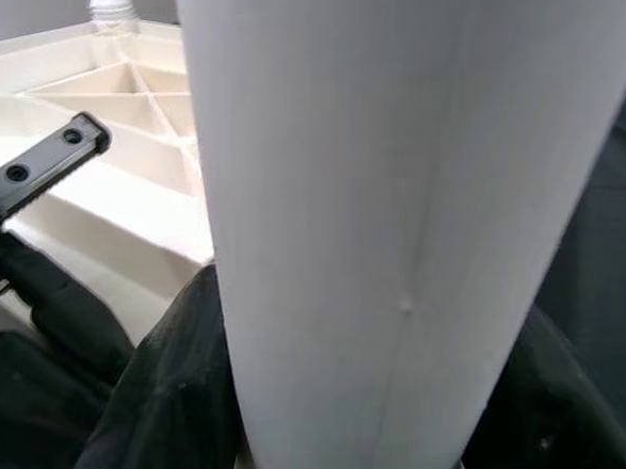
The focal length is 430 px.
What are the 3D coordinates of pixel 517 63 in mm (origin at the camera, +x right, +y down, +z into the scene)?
(18, -15, 38)

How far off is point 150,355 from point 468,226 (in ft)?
0.149

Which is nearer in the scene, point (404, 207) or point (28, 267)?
point (404, 207)

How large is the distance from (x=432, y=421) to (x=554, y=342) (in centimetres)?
2.2

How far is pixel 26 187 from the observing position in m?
0.123

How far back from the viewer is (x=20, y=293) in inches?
5.07

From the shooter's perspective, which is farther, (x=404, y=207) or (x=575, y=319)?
(x=575, y=319)

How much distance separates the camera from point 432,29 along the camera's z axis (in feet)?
0.117

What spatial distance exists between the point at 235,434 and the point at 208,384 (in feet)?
0.040

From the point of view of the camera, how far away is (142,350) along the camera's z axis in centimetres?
6.2

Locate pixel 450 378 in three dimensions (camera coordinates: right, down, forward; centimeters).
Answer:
(1.7, 1.7, 5.3)

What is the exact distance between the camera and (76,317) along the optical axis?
0.419 feet

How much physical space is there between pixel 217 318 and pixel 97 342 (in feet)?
0.279

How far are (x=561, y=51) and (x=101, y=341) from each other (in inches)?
5.28

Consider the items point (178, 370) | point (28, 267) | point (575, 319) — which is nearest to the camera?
point (178, 370)

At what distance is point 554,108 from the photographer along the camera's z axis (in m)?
0.041

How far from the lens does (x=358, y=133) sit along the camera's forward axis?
0.041m

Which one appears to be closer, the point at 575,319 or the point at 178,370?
the point at 178,370

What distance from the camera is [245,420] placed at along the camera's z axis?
0.063m

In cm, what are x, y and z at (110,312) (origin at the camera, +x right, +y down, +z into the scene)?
(-6.6, 2.5, 13.9)

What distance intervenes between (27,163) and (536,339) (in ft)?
0.447

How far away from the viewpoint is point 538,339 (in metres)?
0.063

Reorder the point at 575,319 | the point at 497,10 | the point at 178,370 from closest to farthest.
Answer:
the point at 497,10, the point at 178,370, the point at 575,319
